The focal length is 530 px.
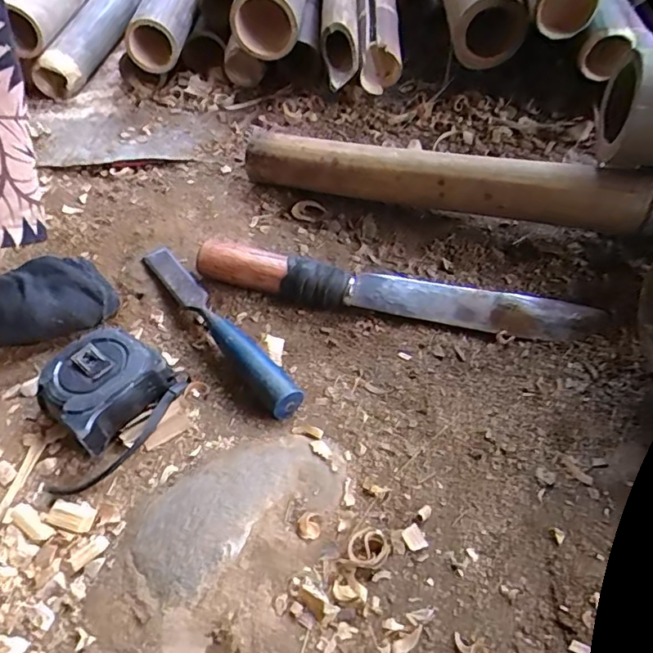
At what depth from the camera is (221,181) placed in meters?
0.572

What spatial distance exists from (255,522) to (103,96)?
64.4 centimetres

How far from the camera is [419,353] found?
43.2 cm

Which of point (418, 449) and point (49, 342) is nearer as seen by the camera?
point (418, 449)

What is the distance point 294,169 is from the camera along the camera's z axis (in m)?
0.527

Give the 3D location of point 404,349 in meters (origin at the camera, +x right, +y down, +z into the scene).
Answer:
(0.065, 0.019, 0.435)

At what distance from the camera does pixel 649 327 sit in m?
0.371

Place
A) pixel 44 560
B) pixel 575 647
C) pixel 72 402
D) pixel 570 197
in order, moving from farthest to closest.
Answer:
pixel 570 197
pixel 72 402
pixel 44 560
pixel 575 647

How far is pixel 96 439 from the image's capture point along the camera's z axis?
378 millimetres

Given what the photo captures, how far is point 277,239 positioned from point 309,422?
20.9cm

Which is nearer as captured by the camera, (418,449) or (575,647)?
(575,647)

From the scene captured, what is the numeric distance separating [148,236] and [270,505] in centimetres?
31.2

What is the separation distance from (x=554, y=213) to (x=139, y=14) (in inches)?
20.63

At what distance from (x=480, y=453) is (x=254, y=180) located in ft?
1.190

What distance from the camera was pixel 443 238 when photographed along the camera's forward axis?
512mm

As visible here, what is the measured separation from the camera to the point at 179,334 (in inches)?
17.98

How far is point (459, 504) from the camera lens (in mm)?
351

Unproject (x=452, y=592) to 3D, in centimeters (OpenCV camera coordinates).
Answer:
(7.5, 15.8, 31.4)

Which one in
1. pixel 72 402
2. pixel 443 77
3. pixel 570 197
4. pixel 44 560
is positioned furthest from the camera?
pixel 443 77

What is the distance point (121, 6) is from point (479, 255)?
675 mm

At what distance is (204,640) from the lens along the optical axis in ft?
0.975

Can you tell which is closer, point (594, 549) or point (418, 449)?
point (594, 549)

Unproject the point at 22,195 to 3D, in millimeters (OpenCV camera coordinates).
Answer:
(-242, -104, 418)
